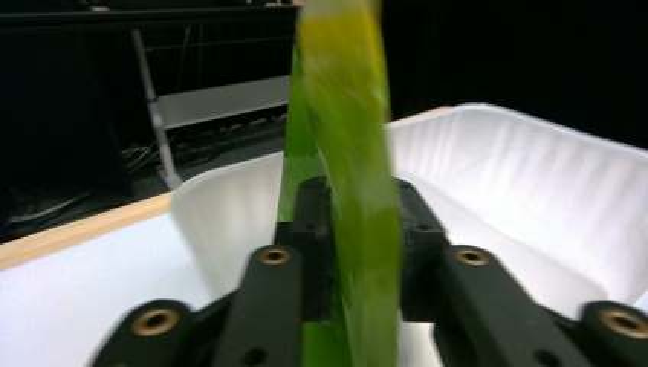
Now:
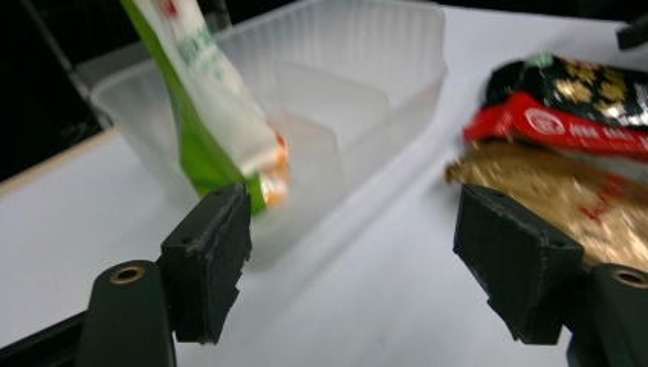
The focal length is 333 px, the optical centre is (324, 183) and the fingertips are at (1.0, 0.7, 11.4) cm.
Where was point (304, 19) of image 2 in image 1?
[442, 126]
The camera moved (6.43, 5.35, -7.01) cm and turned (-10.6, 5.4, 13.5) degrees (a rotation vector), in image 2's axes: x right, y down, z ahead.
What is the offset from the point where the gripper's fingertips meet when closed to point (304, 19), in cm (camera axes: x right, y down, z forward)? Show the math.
Same point in image 1: (442, 126)
Lens distortion: small
Corrected for the turn = (442, 126) rotated by (10.6, -5.4, -13.5) degrees = (389, 39)
Parallax in x = 389 − 304 = 85 px
Pixels from centre = 389 − 324 = 65 px
Depth = (focal length × move right − pixels from centre × move ahead) / parallax = (333 × 6.43 − 65 × (-7.01)) / 85 = (2141.19 − (-455.65)) / 85 = 2596.84 / 85 = 30.6 cm
Right of the camera = (x − centre x) × depth / focal length = (304 − 324) × 30.6 / 333 = -1.8 cm
Down from the camera = (y − centre y) × depth / focal length = (19 − 183) × 30.6 / 333 = -15.1 cm
From the fingertips = (right, down, depth) − fingertips = (-1.8, -15.1, 30.6) − (1.0, 0.7, 11.4) = (-2.8, -15.8, 19.2) cm
Between the fingers? no
